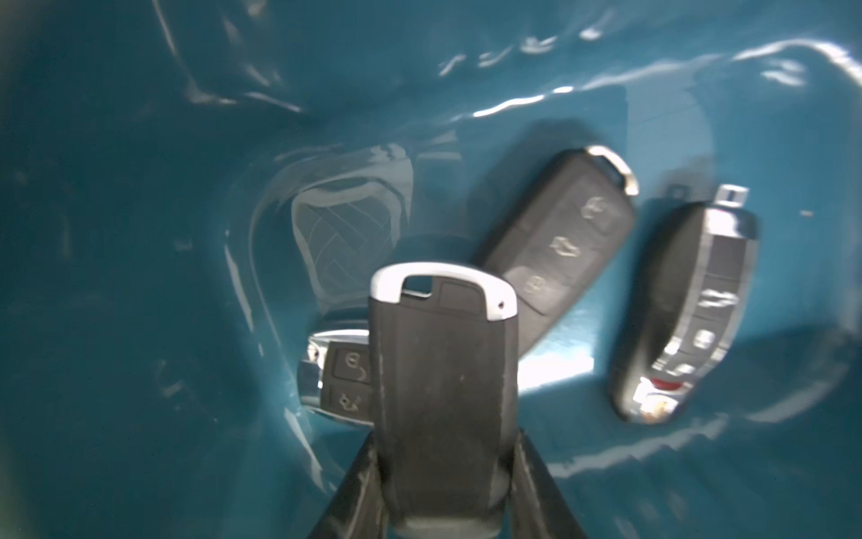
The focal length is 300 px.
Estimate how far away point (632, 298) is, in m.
0.109
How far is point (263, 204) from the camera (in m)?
0.091
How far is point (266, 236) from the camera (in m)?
0.094
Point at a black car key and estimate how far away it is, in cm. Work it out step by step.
Pixel: (567, 232)
Opposite edges: (516, 215), (597, 277)
Span in pixels = √((597 − 516)² + (277 − 215)²) = 102 px
Real span ≈ 2.8 cm
Depth = focal length × real span ÷ span in pixels = 300 × 2.8 ÷ 102 = 8.2 cm
